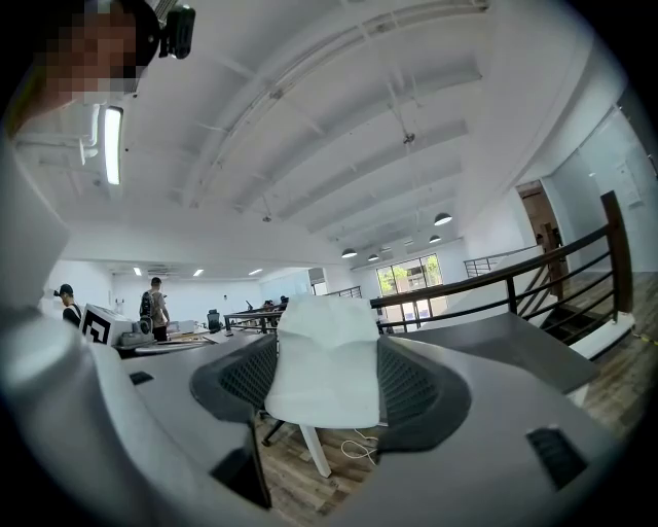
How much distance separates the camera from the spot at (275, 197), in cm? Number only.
396.2
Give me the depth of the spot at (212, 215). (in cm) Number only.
341.2
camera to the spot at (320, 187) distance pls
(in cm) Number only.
402.7
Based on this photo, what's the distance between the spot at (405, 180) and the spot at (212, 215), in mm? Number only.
5544
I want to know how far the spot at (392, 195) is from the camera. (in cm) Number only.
459.3
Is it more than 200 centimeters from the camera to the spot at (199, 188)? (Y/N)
Y
